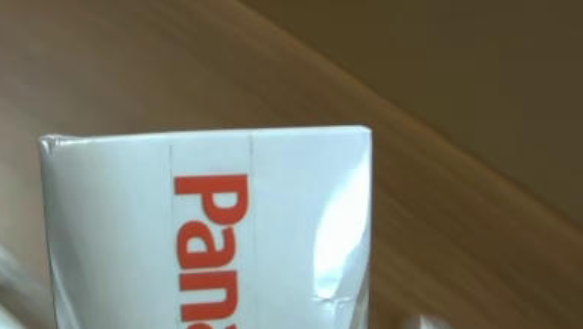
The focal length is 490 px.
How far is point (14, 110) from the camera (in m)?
0.38
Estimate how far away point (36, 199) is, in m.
0.34
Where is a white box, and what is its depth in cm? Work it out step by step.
Position in the image: (208, 222)
Edges: (57, 310), (365, 310)
Span in the image = 365 - 57 = 308 px
True span: about 4.5 cm
Distance from the camera = focal length * true span / span in the image = 490 * 4.5 / 308 = 7.2 cm
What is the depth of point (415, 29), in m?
0.40
